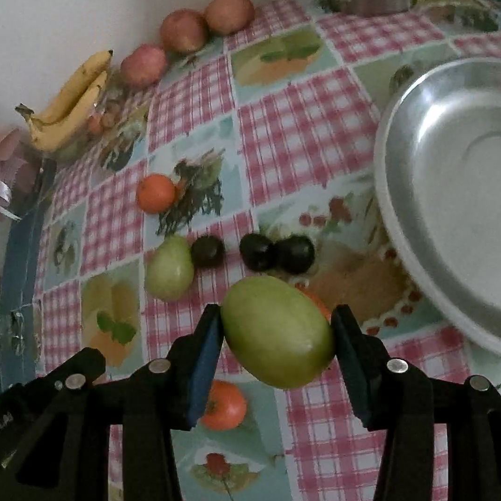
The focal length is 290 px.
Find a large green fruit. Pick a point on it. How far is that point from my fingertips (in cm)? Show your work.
Where the fingertips would meet: at (277, 317), depth ≈ 12.9 cm
Large green fruit: at (277, 333), depth ≈ 9.7 cm
Ahead = object depth − fingertip depth = 9.7 − 12.9 = -3.2 cm
Right of the fingertips ≈ 0.0 cm
Down from the fingertips ≈ -0.3 cm
Distance = √(ahead² + right² + down²) = √((-3.2)² + 0.0² + (-0.3)²) = 3.2 cm
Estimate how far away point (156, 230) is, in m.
0.267
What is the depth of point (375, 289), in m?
0.175
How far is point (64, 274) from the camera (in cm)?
31.6
